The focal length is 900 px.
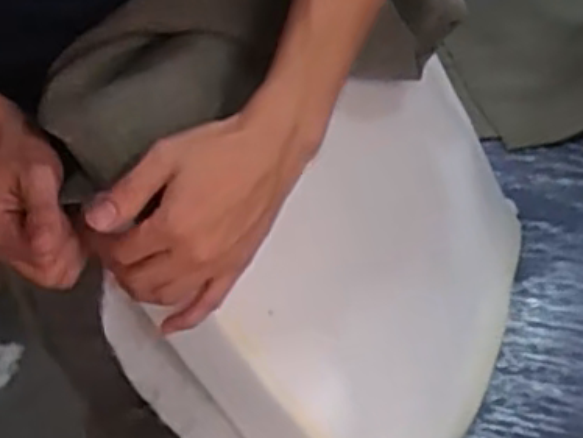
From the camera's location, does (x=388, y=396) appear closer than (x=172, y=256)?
No

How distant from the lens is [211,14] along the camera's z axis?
0.64 meters

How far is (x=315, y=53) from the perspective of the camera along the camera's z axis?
1.809 ft

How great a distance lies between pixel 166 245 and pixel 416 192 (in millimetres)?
323

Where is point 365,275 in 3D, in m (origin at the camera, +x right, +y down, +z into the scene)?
(0.059, 0.045, 0.722)

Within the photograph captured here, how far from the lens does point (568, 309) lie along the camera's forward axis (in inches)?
36.39

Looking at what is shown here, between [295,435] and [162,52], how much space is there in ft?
0.96

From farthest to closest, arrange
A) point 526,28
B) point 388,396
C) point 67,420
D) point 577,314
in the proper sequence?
1. point 67,420
2. point 526,28
3. point 577,314
4. point 388,396

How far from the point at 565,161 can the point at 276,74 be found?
0.65m

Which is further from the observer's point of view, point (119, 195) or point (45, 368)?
point (45, 368)

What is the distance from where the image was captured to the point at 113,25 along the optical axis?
61.3 cm

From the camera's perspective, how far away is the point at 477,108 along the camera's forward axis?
47.17 inches

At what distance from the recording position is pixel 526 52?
48.66 inches

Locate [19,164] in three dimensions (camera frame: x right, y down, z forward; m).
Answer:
(-0.175, -0.035, 0.574)

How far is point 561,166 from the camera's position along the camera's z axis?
1.10 meters

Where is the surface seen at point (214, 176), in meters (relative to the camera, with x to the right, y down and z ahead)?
(-0.047, -0.026, 0.548)

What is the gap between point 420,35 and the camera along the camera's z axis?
774 mm

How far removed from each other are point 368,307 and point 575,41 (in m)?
0.69

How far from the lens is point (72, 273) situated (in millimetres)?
594

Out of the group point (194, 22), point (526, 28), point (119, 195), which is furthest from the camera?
point (526, 28)

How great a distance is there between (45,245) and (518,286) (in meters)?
0.56

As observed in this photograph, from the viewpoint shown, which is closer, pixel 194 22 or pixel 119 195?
pixel 119 195
